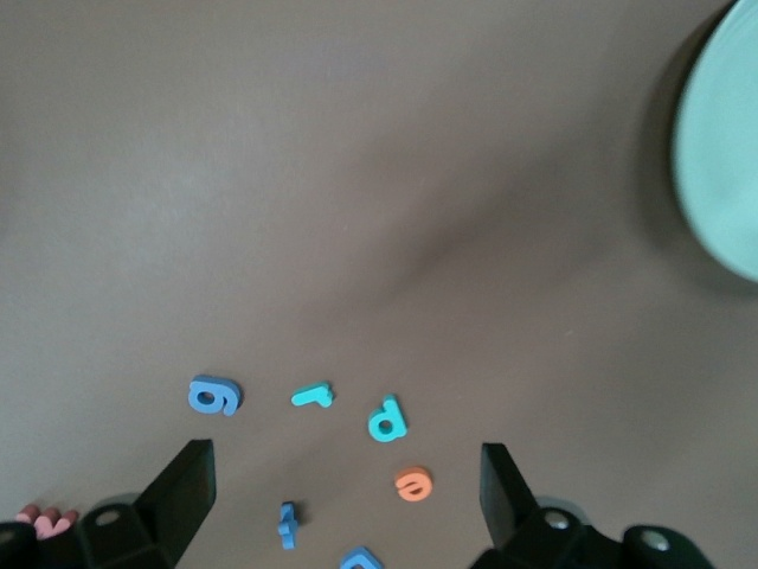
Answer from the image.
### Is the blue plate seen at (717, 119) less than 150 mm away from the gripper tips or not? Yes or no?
no

